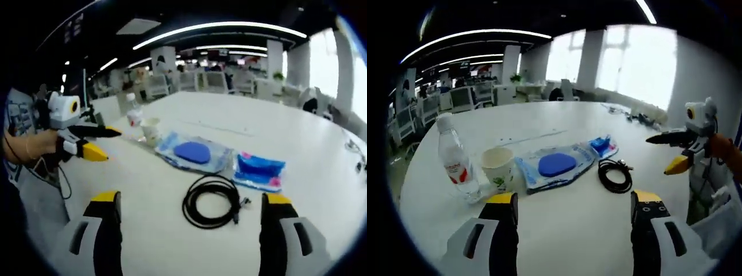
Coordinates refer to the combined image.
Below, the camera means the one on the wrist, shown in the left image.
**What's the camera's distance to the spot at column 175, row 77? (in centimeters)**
275.3

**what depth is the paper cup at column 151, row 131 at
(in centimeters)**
35.9

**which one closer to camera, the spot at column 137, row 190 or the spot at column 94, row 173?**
spot at column 137, row 190

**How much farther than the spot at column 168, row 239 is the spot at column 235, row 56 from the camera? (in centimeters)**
406.5

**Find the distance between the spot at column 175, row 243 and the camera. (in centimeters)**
15.3

